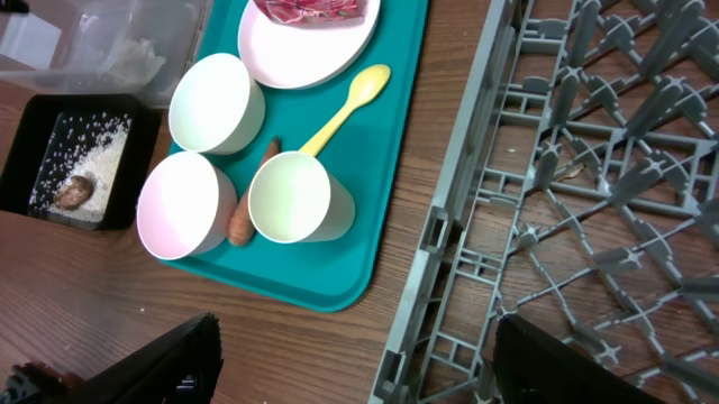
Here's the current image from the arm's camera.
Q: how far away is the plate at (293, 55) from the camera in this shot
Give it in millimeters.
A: 429
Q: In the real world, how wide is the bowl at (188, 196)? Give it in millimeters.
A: 124
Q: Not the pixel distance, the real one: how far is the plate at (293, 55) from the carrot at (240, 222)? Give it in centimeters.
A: 21
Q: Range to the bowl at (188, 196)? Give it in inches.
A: 17
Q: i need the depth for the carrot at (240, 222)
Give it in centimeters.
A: 38
